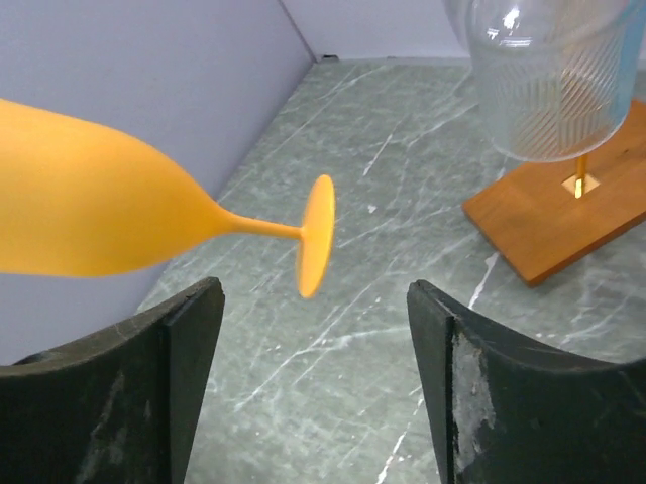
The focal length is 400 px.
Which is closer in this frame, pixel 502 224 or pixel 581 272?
pixel 581 272

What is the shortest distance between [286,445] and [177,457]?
377mm

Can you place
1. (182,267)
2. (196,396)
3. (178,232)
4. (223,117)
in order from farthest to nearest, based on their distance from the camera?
(223,117) > (182,267) > (178,232) > (196,396)

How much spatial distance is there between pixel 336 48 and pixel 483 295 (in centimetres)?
58.4

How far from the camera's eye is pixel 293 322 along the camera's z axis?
51.6 cm

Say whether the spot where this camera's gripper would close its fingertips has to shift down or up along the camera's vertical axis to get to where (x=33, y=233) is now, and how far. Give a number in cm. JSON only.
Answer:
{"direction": "up", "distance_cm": 1.9}

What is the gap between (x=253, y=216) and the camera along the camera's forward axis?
66.0cm

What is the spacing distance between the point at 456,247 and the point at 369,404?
199 mm

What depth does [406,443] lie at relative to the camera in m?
0.382

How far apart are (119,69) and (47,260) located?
1.705 feet

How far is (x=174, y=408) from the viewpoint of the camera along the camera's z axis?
99mm

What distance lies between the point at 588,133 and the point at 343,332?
344 millimetres

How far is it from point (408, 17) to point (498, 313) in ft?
1.582

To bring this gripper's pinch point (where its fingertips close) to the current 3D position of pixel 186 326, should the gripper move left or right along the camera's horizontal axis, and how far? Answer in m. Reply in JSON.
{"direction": "left", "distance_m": 0.036}

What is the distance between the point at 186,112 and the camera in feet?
2.212

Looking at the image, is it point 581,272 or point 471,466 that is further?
point 581,272

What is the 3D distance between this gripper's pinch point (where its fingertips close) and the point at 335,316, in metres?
0.349

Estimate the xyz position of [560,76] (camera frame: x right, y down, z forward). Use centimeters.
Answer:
(9.8, -7.0, 16.8)

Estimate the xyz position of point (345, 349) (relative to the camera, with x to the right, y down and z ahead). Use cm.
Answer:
(1.8, 12.8, 46.1)

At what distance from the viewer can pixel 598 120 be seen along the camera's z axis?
0.608 ft

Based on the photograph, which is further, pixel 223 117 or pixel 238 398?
pixel 223 117

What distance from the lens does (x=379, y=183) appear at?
0.563 m

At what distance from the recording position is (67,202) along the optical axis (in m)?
0.167

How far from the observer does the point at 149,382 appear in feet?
0.282

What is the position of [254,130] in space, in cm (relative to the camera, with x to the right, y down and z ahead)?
(-14.9, -21.3, 77.8)

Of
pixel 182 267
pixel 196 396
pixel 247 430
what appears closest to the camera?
pixel 196 396

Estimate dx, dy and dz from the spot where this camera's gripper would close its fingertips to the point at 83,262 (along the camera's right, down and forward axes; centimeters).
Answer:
(-11.0, -0.6, 3.0)
